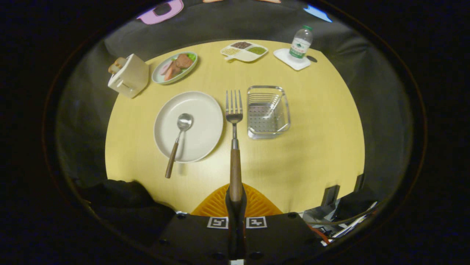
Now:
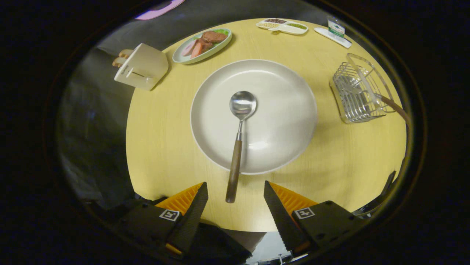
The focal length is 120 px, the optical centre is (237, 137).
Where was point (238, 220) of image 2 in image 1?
[177, 198]
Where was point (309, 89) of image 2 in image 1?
[222, 115]
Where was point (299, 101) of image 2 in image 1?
[216, 123]
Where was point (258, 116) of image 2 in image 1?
[192, 129]
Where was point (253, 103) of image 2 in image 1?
[189, 121]
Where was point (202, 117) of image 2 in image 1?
[161, 127]
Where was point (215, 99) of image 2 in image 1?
[170, 116]
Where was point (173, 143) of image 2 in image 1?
[142, 141]
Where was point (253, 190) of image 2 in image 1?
[185, 175]
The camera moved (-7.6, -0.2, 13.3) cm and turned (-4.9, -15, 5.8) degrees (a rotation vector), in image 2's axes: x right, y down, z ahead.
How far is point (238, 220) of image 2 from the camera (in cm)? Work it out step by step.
Same point in image 1: (177, 198)
Lens distortion: too large to triangulate
Estimated depth: about 18.5 cm
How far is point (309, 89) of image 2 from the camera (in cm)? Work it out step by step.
Same point in image 1: (222, 115)
Lens distortion: too large to triangulate
Estimated depth: about 14.0 cm
